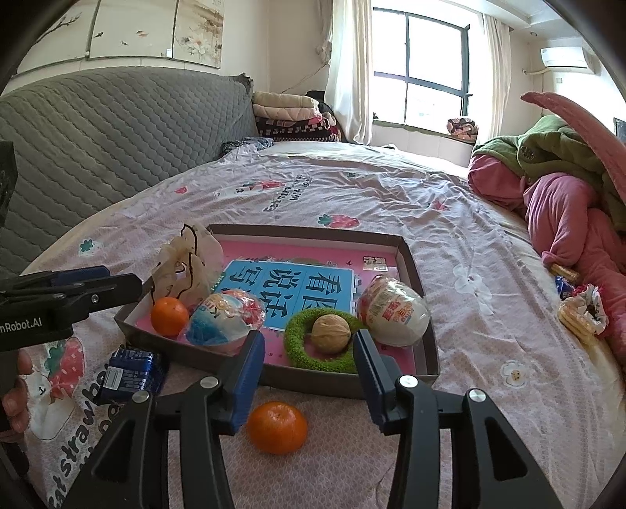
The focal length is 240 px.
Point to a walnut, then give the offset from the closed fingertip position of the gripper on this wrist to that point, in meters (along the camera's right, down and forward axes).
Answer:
(331, 333), offset (0.015, 0.009, 0.054)

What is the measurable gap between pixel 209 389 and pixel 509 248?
1.612ft

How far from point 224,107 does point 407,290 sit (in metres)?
1.534

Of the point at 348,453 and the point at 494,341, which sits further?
the point at 494,341

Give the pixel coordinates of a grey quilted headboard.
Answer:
[98, 129]

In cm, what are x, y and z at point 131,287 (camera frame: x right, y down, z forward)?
(-11.5, 0.9, 12.2)

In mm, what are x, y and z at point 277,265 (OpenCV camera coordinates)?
(-44, -11, 314)

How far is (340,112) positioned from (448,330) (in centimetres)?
254.3

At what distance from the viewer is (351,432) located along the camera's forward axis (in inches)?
5.57

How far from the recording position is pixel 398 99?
2.486 metres

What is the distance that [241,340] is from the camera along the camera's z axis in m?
0.180

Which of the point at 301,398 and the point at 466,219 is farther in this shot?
the point at 466,219

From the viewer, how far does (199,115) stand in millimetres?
951

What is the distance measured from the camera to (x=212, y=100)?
3.368 ft

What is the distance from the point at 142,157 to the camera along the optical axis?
26.65 inches

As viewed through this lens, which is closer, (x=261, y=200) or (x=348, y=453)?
(x=348, y=453)

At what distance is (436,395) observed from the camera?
0.070 metres

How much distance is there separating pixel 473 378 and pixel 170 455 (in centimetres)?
26.2

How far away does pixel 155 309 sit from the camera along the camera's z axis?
0.655 feet
